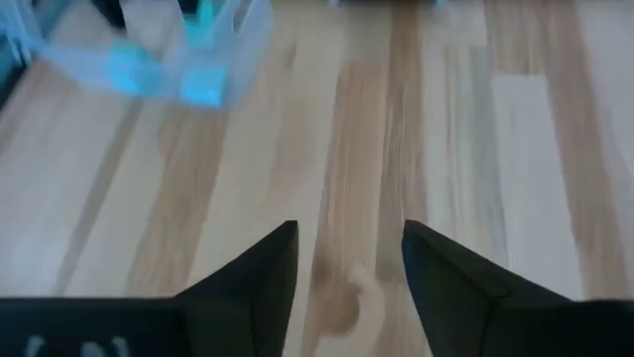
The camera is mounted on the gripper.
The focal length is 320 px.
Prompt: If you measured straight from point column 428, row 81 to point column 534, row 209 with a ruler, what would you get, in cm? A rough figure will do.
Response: 13cm

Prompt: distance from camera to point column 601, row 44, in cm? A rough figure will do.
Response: 28cm

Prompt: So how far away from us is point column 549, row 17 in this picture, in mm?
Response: 301mm

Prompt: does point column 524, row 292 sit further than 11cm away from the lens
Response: No

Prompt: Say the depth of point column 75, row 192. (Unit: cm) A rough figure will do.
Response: 27cm

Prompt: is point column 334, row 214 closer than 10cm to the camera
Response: No

